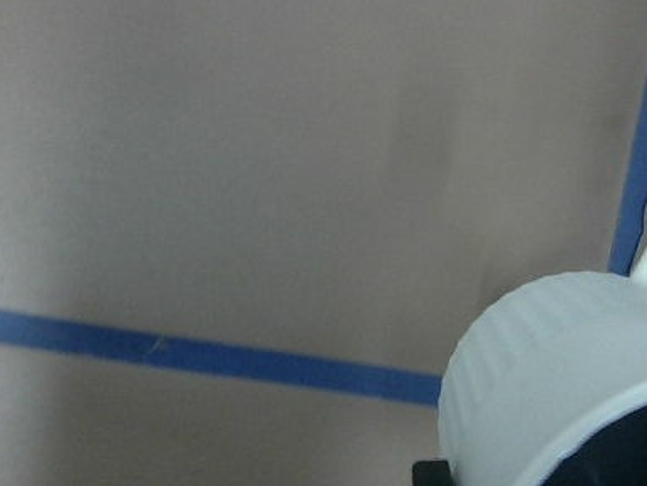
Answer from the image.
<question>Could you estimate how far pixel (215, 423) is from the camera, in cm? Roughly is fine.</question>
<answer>around 25 centimeters</answer>
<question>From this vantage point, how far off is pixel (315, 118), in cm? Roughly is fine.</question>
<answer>around 24 centimeters</answer>
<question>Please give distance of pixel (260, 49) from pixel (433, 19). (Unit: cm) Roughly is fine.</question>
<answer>around 5 centimeters</answer>
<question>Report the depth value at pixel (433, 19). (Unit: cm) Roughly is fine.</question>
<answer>around 24 centimeters</answer>
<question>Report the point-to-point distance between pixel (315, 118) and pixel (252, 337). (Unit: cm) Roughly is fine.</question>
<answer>around 7 centimeters</answer>
